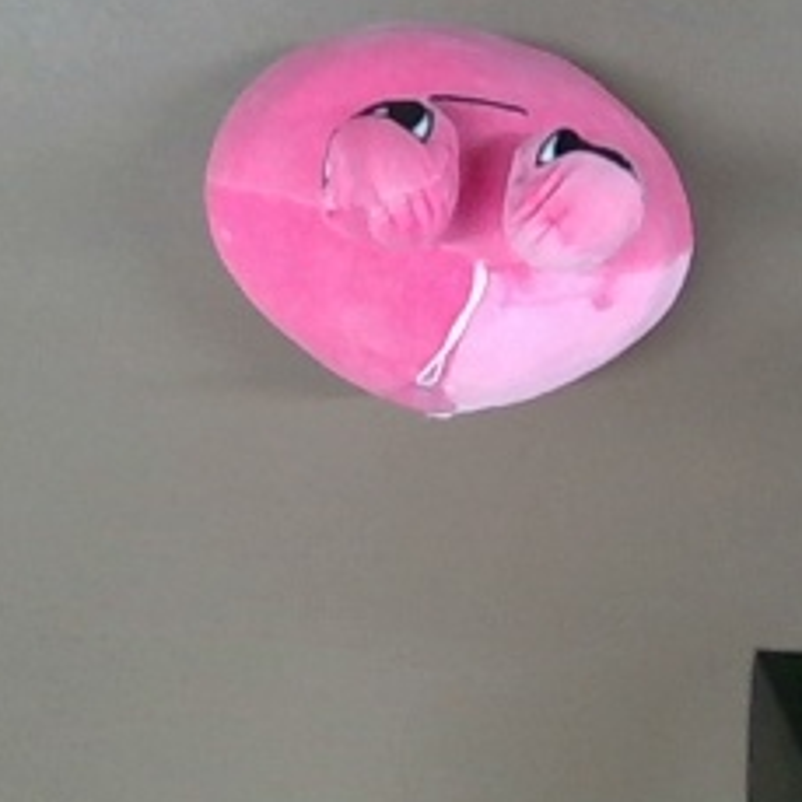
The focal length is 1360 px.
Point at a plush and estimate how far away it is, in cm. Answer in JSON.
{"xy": [443, 211], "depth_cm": 42.9}
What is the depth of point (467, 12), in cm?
60.2
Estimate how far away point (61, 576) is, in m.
0.64
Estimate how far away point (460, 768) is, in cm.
65.4
